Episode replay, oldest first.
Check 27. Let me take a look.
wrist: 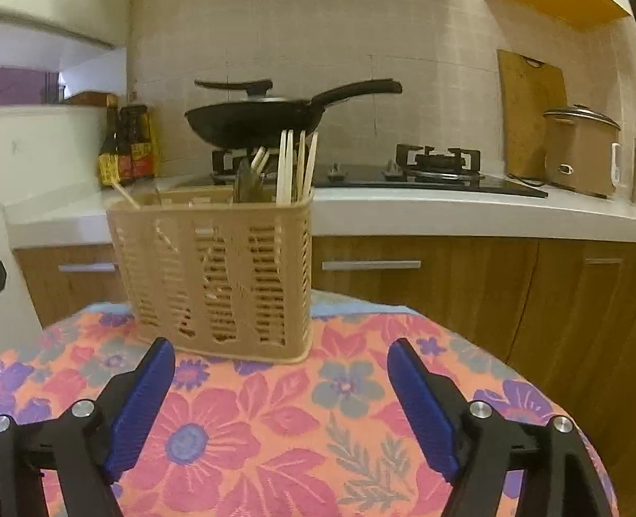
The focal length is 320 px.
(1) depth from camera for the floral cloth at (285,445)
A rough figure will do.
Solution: 19 cm.
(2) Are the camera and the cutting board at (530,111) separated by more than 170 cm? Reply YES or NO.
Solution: NO.
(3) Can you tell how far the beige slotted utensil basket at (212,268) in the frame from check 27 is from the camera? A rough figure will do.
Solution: 24 cm.
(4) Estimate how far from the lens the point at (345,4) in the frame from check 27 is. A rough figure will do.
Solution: 78 cm.
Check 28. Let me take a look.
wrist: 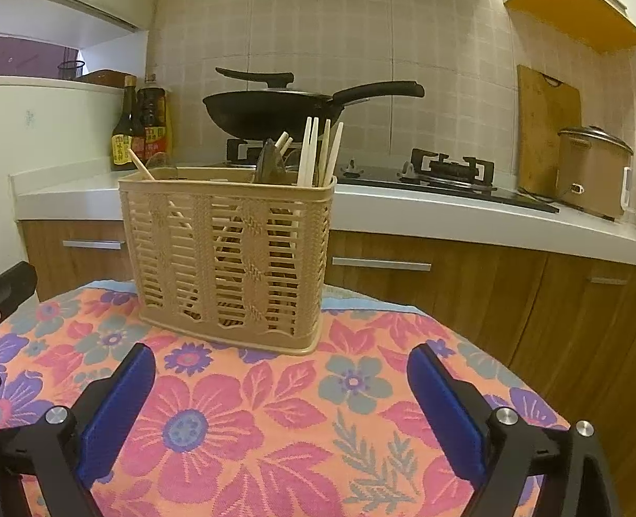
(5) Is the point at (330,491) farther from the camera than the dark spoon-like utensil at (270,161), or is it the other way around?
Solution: The dark spoon-like utensil at (270,161).
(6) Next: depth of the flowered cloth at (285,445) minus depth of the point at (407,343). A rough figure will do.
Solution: -11 cm.
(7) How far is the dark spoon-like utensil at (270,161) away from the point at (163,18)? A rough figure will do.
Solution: 105 cm.
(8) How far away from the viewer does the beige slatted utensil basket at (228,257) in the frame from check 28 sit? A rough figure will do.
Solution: 24 cm.
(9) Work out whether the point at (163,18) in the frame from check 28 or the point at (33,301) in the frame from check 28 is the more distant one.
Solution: The point at (163,18) in the frame from check 28.
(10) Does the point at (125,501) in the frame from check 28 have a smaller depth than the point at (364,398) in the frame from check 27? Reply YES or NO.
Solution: YES.
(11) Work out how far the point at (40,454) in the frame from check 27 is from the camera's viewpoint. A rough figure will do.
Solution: 5 cm.
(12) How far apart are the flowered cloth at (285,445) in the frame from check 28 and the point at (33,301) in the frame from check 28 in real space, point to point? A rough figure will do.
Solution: 67 cm.
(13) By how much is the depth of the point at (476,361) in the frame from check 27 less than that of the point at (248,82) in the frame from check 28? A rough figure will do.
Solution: 61 cm.
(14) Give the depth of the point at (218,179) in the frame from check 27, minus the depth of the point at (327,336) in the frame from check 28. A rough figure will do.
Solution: 35 cm.
